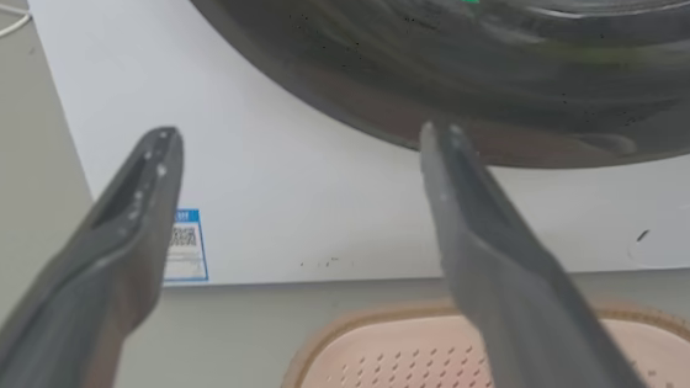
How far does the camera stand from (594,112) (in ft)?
1.214

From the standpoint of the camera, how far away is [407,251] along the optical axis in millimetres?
552

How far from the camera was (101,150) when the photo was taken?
41.4 cm

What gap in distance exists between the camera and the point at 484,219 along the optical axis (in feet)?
0.262

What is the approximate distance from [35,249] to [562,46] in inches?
21.25

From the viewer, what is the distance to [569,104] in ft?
1.197

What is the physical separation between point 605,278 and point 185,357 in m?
0.410

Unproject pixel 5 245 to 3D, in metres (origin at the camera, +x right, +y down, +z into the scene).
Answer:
(-0.350, 0.053, 0.623)

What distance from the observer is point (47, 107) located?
749mm

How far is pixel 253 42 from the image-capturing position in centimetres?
31.0

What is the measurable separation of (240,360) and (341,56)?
1.097 feet

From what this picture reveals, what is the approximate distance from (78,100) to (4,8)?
0.655 metres

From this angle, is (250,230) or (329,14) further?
(250,230)

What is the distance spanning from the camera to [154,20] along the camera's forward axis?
33.1cm

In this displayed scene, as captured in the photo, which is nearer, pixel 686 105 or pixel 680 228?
pixel 686 105

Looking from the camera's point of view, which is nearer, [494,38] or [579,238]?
[494,38]

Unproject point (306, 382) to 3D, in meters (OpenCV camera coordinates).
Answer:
(-0.025, 0.115, 0.397)

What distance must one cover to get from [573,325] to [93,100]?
368 millimetres

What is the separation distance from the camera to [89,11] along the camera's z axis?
32.3 cm

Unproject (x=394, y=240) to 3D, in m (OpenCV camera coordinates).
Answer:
(0.042, 0.038, 0.537)

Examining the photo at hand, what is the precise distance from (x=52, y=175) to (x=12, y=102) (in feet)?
0.498
